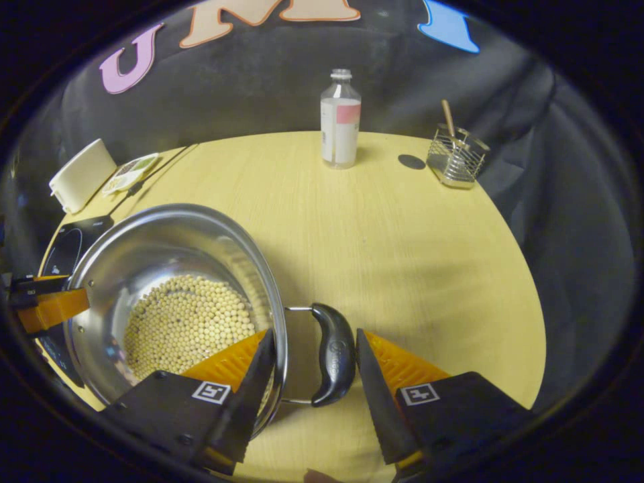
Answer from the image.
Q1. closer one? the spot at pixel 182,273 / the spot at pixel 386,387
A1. the spot at pixel 386,387

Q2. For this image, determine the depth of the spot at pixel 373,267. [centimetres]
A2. 22.9 centimetres

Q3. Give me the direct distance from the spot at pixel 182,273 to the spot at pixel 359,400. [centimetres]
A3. 24.3 centimetres

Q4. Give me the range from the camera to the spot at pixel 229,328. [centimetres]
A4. 18.2 centimetres

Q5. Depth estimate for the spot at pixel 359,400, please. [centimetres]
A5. 13.9 centimetres

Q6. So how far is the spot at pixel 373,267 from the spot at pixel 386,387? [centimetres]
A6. 16.3 centimetres

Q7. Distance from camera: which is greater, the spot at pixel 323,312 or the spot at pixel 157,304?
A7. the spot at pixel 157,304

